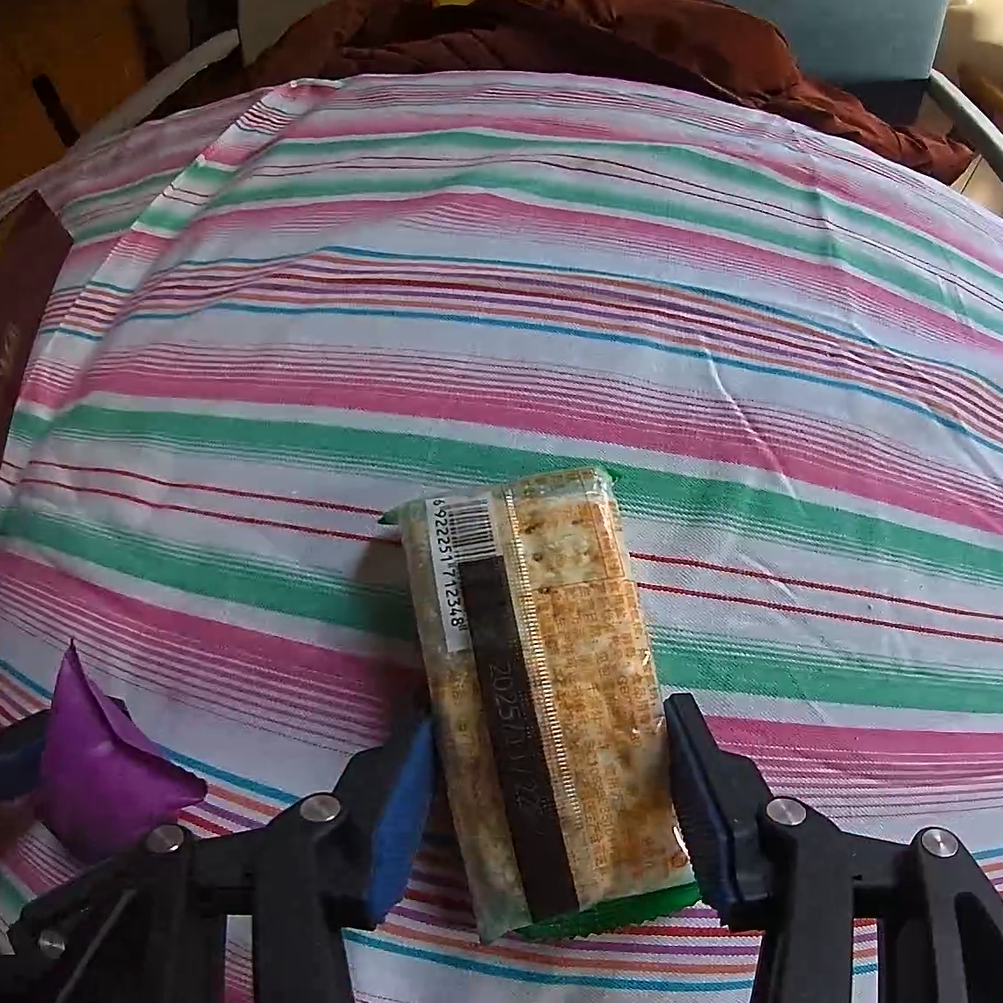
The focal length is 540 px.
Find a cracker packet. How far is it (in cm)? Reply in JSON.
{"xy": [535, 646], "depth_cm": 10.8}
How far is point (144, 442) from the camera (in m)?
0.143
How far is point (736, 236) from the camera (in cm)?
18.0
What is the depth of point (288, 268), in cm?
16.7
